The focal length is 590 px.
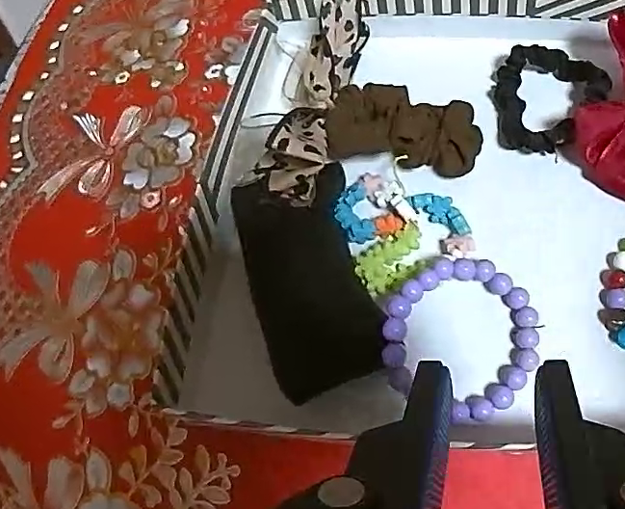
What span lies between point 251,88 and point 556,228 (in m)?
0.170

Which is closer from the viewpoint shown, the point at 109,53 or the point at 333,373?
the point at 333,373

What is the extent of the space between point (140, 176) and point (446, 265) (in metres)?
0.181

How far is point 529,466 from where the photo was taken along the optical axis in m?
0.209

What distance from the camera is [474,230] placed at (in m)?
0.258

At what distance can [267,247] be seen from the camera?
251 mm

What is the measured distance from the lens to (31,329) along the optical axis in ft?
0.987

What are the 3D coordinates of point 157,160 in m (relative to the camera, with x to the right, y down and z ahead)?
(-0.090, -0.051, 0.328)

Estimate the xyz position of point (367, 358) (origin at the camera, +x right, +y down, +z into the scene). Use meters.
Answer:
(0.020, 0.039, 0.221)

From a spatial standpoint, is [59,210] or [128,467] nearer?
[128,467]

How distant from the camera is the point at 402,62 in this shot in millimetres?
312

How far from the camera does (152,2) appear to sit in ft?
1.328

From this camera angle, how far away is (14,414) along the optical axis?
0.281m

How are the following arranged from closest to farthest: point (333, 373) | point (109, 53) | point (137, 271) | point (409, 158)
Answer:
1. point (333, 373)
2. point (409, 158)
3. point (137, 271)
4. point (109, 53)

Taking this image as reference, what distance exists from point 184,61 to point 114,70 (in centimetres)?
5.6

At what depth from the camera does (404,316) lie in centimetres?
22.7

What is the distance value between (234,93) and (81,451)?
18.8 centimetres

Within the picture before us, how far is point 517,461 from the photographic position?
21.1 centimetres

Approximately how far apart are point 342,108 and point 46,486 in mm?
237

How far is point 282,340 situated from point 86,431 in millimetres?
120

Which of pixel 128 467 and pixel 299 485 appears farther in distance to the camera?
pixel 128 467

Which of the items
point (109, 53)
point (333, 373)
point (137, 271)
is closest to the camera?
point (333, 373)

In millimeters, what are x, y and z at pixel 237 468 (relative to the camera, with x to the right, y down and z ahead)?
(-36, 89, 241)
